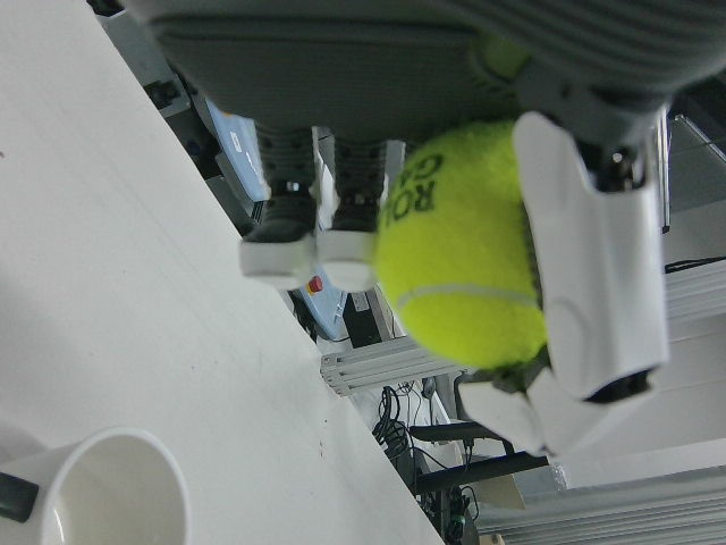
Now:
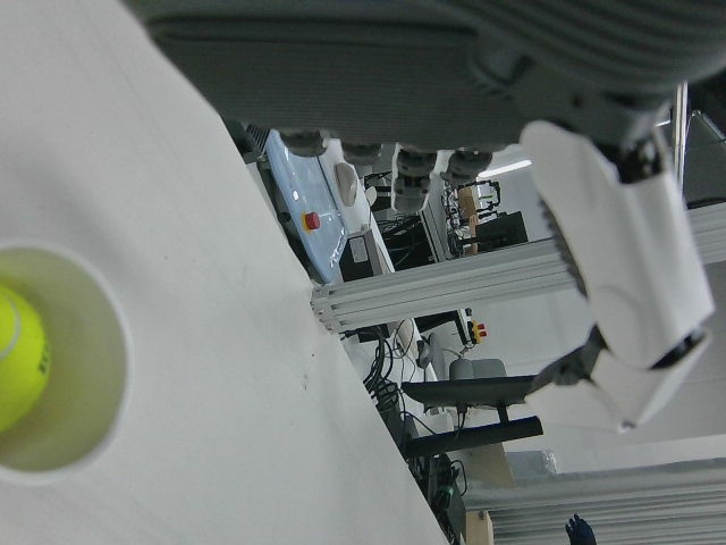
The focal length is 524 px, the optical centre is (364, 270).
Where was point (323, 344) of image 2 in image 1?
[335, 408]
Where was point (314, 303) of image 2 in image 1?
[324, 371]
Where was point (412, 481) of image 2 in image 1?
[425, 520]
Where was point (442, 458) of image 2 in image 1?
[453, 488]
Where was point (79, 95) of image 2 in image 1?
[114, 240]
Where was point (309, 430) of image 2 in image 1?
[327, 496]
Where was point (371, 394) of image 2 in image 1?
[381, 441]
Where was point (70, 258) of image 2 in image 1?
[139, 435]
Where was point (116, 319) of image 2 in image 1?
[175, 474]
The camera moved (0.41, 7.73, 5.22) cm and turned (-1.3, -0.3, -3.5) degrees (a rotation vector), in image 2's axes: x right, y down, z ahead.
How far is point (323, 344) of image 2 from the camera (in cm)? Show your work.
Same point in image 1: (335, 408)
Lens distortion: small
Without the rotation = (335, 408) rotated by (1.3, 0.3, 3.5) degrees = (330, 393)
Shift in y = 393 − 344 = 49 px
Pixels from centre = 393 − 270 = 123 px
Depth = (focal length × move down − pixels from centre × move ahead) ÷ shift = (524 × 7.73 − 123 × 5.22) ÷ 49 = (4050.52 − 642.06) ÷ 49 = 3408.46 ÷ 49 = 69.6 cm
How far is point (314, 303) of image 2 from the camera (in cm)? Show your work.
Same point in image 1: (324, 371)
Lens distortion: small
Without the rotation = (324, 371) rotated by (1.3, 0.3, 3.5) degrees = (321, 356)
Shift in y = 356 − 303 = 53 px
Pixels from centre = 356 − 270 = 86 px
Depth = (focal length × move down − pixels from centre × move ahead) ÷ shift = (524 × 7.73 − 86 × 5.22) ÷ 53 = (4050.52 − 448.92) ÷ 53 = 3601.6 ÷ 53 = 68.0 cm
